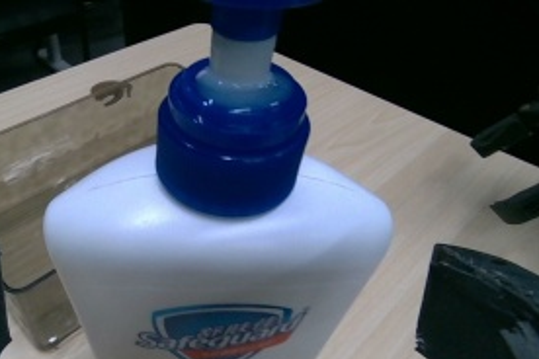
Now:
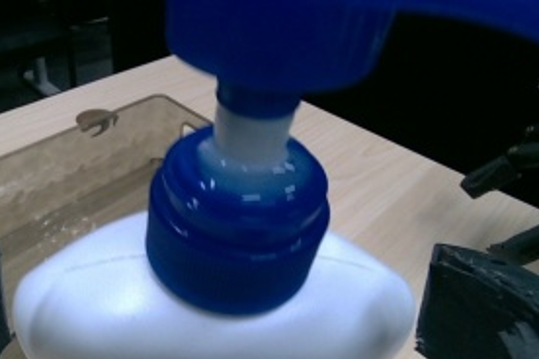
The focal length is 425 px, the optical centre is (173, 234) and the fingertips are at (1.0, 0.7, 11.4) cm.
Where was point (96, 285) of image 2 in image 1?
[114, 200]
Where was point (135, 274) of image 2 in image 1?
[147, 189]
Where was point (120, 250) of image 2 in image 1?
[134, 172]
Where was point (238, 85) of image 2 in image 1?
[228, 10]
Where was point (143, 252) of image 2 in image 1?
[154, 172]
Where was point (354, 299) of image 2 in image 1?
[337, 212]
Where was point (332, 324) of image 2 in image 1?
[318, 231]
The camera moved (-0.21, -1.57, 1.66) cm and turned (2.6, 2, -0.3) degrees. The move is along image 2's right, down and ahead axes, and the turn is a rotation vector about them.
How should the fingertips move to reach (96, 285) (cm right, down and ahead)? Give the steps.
Match in image 1: (114, 200)
Lens distortion: small
With the camera's turn undone = (114, 200) rotated by (-2.6, -2, 0.3) degrees = (99, 219)
Parallax in y = 219 - 285 = -66 px
Pixels from centre = 219 - 234 = -15 px
Depth = (focal length * move down - pixels from centre * move ahead) / parallax = (425 * (-1.57) - (-15) * 1.66) / (-66) = (-667.25 - (-24.9)) / (-66) = -642.35 / (-66) = 9.7 cm
Right of the camera = (x - centre x) * depth / focal length = (96 - 173) * 9.7 / 425 = -1.8 cm
Down from the camera = (y - centre y) * depth / focal length = (285 - 234) * 9.7 / 425 = 1.2 cm
Offset = (right, down, depth) - fingertips = (-1.8, 1.2, 9.7) - (1.0, 0.7, 11.4) = (-2.8, 0.5, -1.7) cm
Between the fingers? maybe
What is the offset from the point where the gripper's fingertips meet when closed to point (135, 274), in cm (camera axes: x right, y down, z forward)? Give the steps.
Match in image 1: (147, 189)
Lens distortion: small
With the camera's turn undone = (147, 189) rotated by (-2.6, -2, 0.3) degrees = (132, 208)
Parallax in y = 208 - 274 = -66 px
Pixels from centre = 208 - 234 = -26 px
Depth = (focal length * move down - pixels from centre * move ahead) / parallax = (425 * (-1.57) - (-26) * 1.66) / (-66) = (-667.25 - (-43.16)) / (-66) = -624.09 / (-66) = 9.5 cm
Right of the camera = (x - centre x) * depth / focal length = (135 - 173) * 9.5 / 425 = -0.8 cm
Down from the camera = (y - centre y) * depth / focal length = (274 - 234) * 9.5 / 425 = 0.9 cm
Offset = (right, down, depth) - fingertips = (-0.8, 0.9, 9.5) - (1.0, 0.7, 11.4) = (-1.8, 0.2, -1.9) cm
Between the fingers? yes
